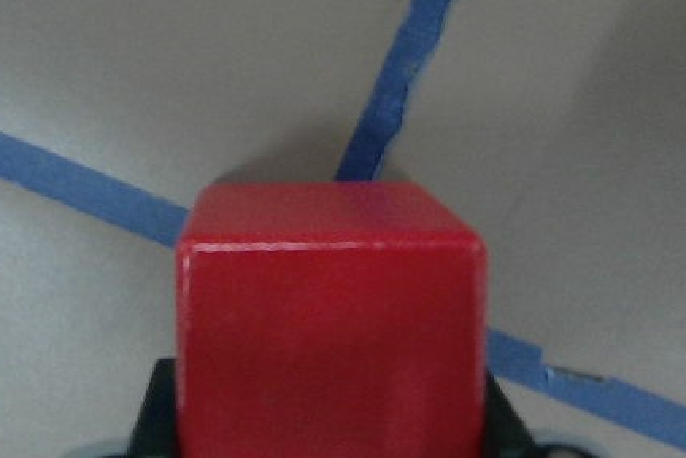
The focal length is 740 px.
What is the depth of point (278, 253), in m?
0.115
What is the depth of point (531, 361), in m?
0.168
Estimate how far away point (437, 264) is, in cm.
11.5
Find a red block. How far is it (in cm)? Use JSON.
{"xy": [329, 299], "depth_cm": 11.5}
